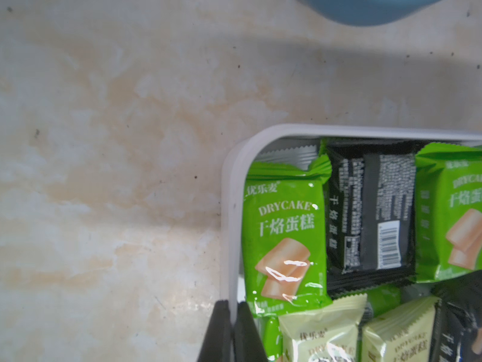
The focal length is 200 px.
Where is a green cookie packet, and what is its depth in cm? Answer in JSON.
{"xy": [458, 171], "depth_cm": 9.8}
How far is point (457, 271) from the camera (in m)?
0.103
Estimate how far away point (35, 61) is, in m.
0.101
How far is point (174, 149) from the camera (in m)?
0.116
